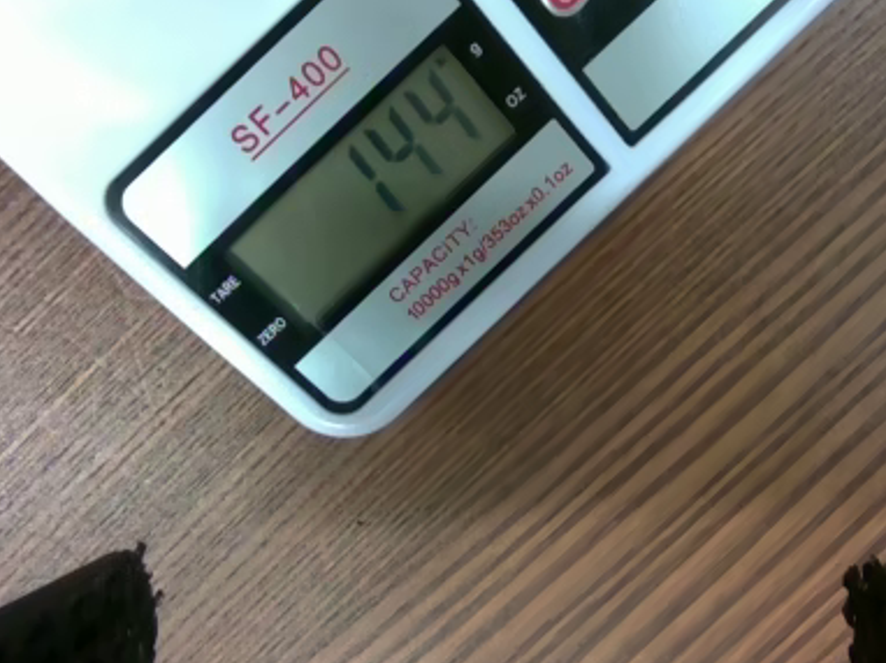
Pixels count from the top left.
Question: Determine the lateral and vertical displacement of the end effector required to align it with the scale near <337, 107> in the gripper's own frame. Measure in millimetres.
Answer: left 30 mm; up 51 mm

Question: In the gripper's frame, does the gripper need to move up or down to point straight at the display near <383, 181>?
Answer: up

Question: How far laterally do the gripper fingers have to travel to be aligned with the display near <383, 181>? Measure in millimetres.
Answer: left 23 mm

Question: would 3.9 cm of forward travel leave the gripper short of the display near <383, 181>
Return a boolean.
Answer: true

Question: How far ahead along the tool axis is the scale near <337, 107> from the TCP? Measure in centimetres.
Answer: 6 cm

